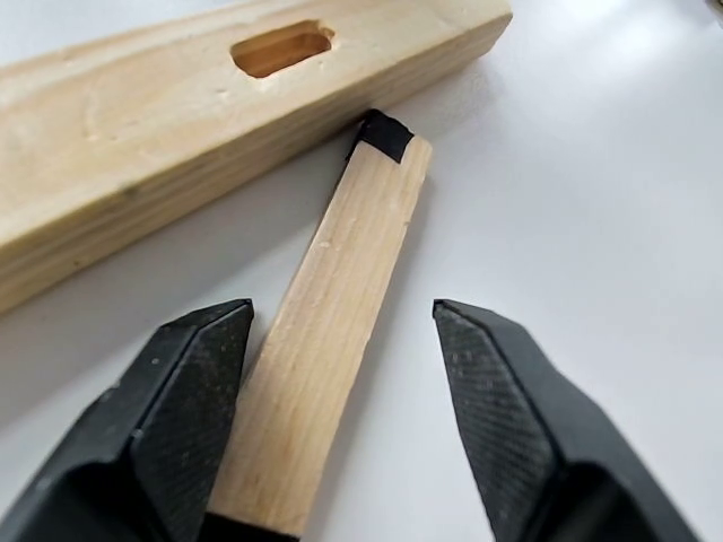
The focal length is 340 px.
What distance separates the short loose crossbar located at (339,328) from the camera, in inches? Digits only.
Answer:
3.9
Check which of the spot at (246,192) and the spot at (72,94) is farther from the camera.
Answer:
spot at (246,192)
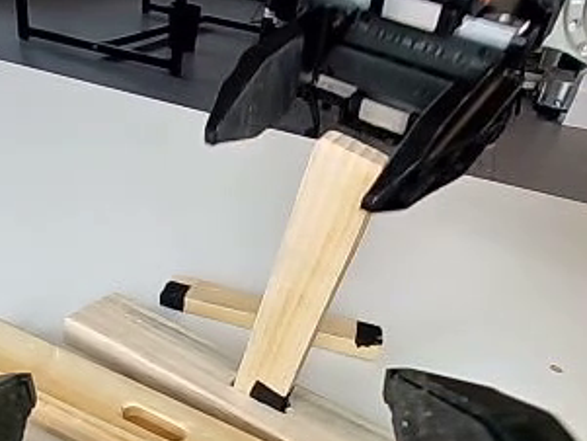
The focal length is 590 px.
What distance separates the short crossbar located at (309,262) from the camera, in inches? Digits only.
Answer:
9.7
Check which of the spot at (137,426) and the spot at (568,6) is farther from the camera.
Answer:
spot at (568,6)
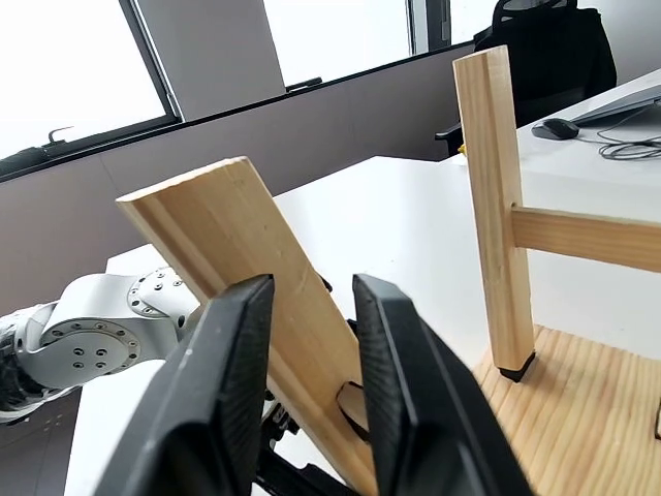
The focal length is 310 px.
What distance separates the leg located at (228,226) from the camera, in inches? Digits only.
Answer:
4.2
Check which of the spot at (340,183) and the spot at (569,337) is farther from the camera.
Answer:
spot at (340,183)
